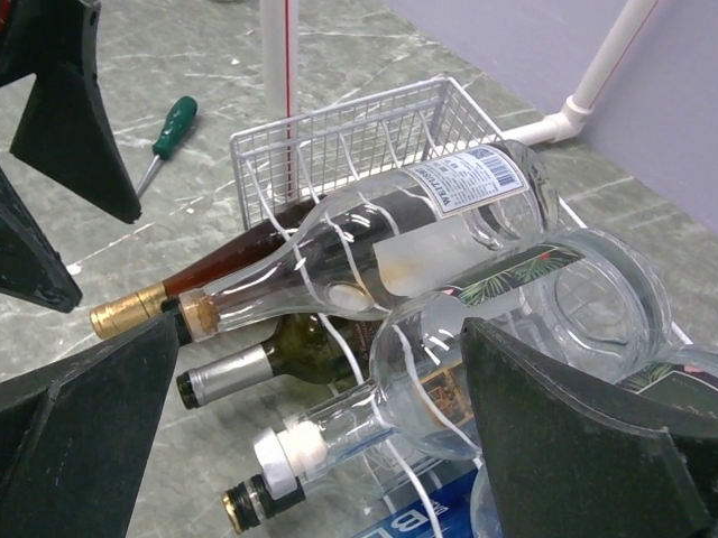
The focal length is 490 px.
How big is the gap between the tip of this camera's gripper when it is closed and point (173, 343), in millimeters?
44

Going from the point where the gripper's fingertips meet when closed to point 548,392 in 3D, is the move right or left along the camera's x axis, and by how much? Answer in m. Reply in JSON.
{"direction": "right", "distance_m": 0.047}

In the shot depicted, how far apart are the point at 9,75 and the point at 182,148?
33.3 cm

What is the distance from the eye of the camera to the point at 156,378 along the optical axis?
0.131 metres

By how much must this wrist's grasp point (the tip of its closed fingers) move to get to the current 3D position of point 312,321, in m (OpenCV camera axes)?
(-0.024, 0.023, 0.231)

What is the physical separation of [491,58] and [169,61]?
0.434 metres

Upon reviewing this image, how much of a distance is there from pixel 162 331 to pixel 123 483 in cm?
4.0

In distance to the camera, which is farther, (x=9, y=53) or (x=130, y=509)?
(x=9, y=53)

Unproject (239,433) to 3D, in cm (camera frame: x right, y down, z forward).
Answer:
(-9.7, 13.3, 39.0)

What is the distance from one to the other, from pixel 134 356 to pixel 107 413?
0.055ft

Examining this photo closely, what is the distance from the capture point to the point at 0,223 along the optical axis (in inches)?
7.33

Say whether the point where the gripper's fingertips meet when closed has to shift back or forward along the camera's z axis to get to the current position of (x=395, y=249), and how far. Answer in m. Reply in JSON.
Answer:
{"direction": "forward", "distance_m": 0.150}

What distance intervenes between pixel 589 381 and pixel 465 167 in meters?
0.231

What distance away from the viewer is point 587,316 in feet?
0.897

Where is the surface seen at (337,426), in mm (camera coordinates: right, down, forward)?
(-12, 82, 253)

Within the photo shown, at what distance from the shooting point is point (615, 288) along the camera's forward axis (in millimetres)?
278

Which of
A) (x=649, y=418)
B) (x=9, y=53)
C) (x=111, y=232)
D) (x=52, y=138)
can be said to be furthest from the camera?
(x=111, y=232)

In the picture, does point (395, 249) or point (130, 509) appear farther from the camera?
point (395, 249)

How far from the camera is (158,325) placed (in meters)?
0.133

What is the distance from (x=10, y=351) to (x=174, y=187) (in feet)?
0.725

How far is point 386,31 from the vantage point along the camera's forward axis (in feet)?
2.353

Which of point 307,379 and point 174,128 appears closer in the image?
point 307,379

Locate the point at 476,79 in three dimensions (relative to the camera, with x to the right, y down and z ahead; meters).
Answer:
(0.161, -0.262, 0.677)

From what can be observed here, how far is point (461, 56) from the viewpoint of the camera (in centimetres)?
70.0

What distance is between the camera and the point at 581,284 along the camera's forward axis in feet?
0.897

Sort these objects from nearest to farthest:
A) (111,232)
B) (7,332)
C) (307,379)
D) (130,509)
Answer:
(130,509) → (307,379) → (7,332) → (111,232)

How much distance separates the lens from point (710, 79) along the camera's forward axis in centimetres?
49.7
